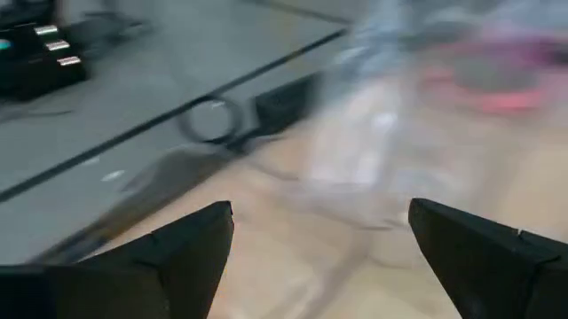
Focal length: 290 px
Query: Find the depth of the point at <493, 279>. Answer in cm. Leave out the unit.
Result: 6.7
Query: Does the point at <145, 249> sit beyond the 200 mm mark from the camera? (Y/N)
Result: N
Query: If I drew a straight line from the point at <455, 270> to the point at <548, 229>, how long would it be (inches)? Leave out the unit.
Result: 11.8
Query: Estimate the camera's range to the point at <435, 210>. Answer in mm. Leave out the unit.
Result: 95
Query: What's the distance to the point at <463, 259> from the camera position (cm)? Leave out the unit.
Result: 7.9
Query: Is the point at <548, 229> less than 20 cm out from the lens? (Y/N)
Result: N
